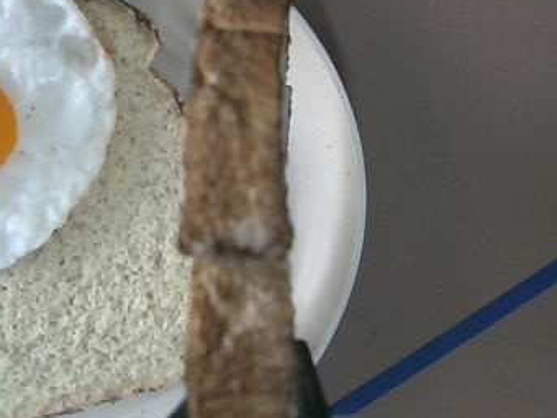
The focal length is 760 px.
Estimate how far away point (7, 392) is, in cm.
23.4
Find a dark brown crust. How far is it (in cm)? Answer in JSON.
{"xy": [238, 194], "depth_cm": 10.9}
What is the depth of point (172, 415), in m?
0.12
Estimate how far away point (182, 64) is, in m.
0.23
